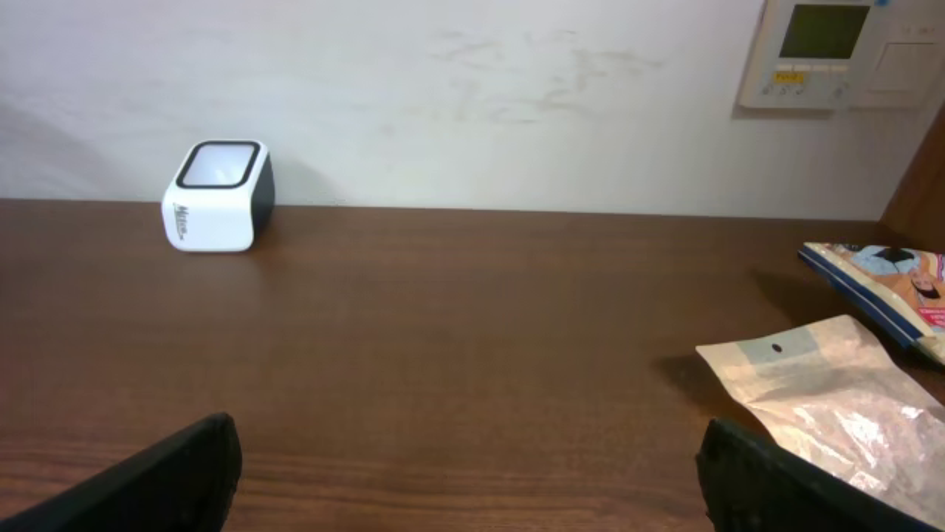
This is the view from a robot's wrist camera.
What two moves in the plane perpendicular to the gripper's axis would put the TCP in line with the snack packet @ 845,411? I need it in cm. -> right: 24.9; down: 14.8
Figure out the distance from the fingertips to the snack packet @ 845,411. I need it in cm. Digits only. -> 33.9
